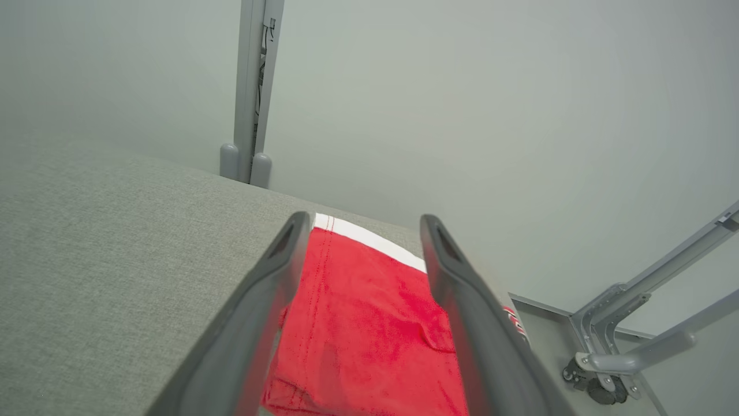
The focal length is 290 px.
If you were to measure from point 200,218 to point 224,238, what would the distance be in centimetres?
3.8

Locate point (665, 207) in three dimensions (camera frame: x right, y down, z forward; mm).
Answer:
(715, 10, 650)

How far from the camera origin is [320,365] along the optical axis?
153 mm

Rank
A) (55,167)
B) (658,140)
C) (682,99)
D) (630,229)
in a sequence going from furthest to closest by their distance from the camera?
(630,229)
(658,140)
(682,99)
(55,167)

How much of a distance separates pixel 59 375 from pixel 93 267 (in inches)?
3.17

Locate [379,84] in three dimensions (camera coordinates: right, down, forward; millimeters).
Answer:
(21, -220, 519)

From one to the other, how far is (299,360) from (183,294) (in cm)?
12.6

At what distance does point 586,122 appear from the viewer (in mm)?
542

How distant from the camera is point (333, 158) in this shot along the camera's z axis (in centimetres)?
61.1

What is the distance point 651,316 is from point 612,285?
0.756 feet

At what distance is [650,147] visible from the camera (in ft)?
1.854

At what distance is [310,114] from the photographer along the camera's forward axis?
0.557 m

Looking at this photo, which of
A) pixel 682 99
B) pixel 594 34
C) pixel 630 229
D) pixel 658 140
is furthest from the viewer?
pixel 630 229

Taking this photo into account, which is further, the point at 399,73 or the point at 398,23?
the point at 399,73

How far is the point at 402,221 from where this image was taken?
0.704 metres

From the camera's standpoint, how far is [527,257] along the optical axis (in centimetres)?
77.0

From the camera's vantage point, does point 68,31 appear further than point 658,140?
No

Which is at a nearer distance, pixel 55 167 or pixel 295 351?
pixel 295 351

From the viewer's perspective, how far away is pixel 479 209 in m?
0.676

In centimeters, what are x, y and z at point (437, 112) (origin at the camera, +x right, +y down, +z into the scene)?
(13.4, -17.6, 54.5)

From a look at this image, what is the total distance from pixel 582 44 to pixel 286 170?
605mm

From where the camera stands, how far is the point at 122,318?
7.37 inches

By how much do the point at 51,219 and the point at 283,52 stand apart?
40.7cm
